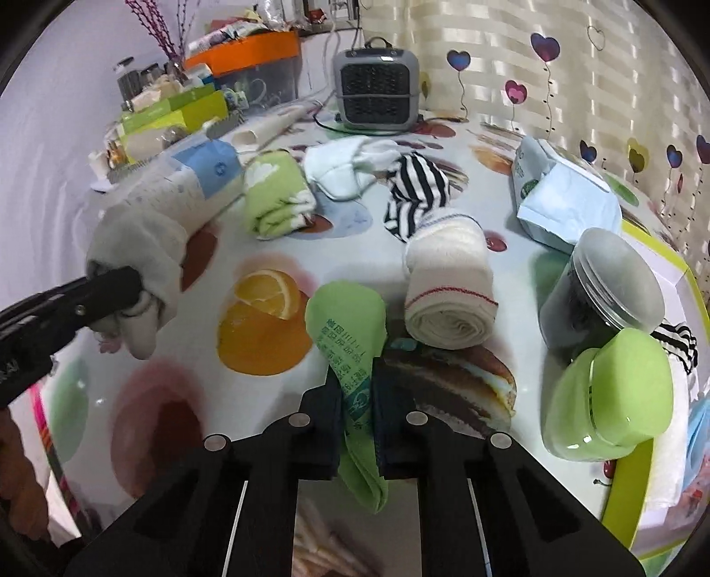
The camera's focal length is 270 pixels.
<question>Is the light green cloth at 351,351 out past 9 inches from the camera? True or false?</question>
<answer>False</answer>
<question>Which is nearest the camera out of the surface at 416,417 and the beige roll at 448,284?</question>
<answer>surface at 416,417</answer>
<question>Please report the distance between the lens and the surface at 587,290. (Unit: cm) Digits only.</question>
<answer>9.4</answer>
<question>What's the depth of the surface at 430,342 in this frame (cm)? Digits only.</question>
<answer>13.4</answer>
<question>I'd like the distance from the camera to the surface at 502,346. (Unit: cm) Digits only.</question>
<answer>13.7</answer>
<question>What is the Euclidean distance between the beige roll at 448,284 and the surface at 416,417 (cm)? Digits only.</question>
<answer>5.9</answer>
